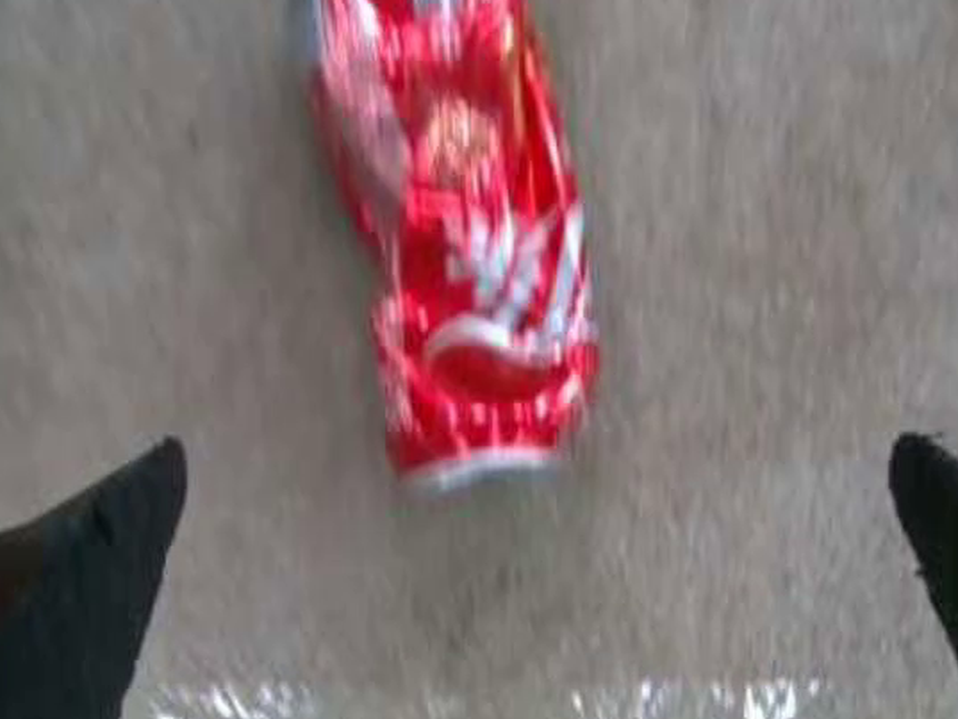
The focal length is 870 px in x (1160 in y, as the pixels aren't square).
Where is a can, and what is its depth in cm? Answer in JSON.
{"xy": [452, 170], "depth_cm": 22.7}
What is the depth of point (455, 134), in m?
0.228
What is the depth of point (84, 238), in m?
0.282
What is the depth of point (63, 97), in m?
0.284
